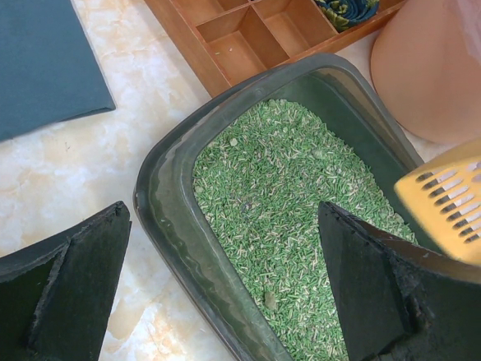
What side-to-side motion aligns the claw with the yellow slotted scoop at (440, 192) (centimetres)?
Right by 14.6 centimetres.
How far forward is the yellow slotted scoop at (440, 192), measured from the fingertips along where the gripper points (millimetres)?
46 millimetres.
